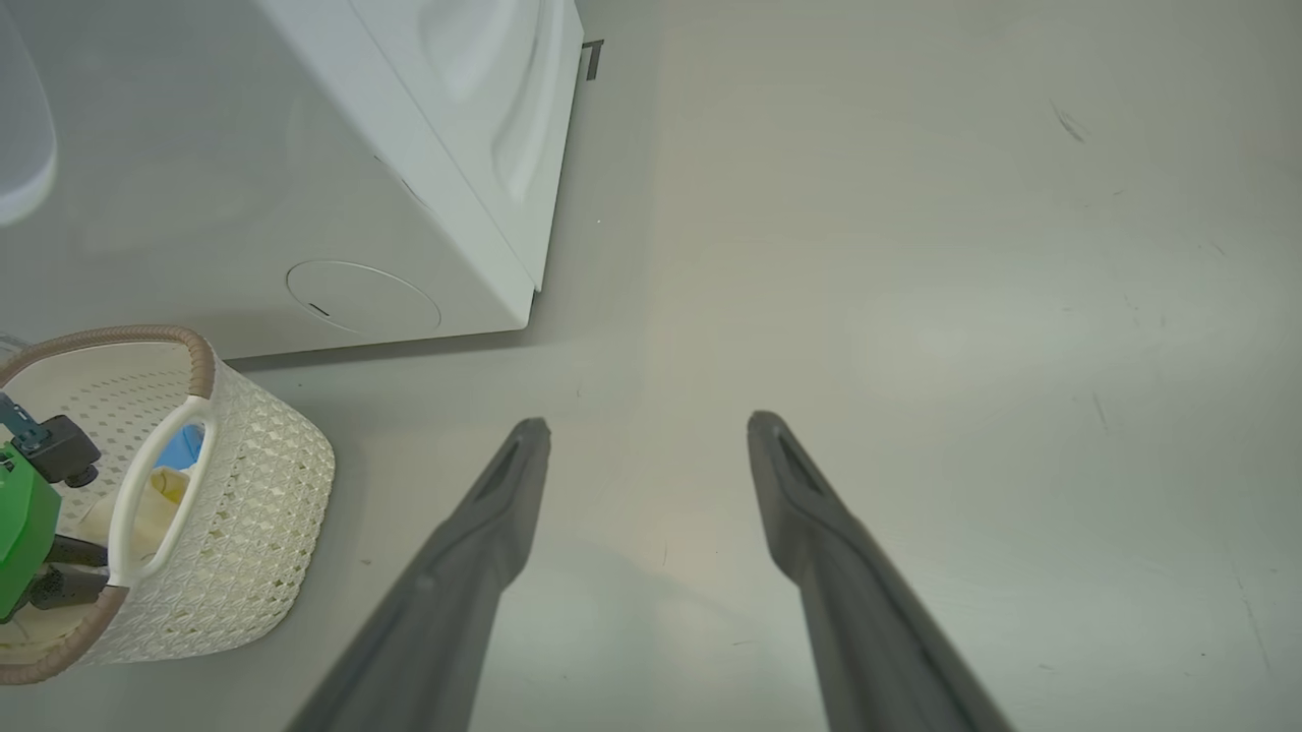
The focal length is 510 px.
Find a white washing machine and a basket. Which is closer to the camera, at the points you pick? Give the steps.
White washing machine: pixel (282, 156), depth ≈ 26.0 cm
Basket: pixel (137, 379), depth ≈ 40.8 cm
Compare the depths: 26.0 < 40.8
Closer to the camera: white washing machine
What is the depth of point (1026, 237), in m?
0.391
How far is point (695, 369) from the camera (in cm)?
40.1
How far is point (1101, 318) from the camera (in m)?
0.350
